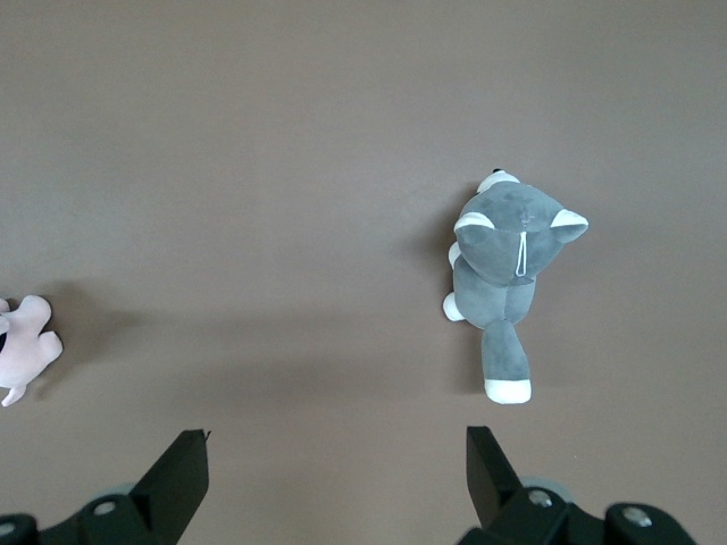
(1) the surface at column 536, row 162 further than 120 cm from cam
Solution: Nope.
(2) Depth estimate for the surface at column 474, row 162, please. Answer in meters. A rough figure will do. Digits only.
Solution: 0.60
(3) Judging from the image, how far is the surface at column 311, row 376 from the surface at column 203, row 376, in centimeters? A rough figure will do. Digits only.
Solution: 15
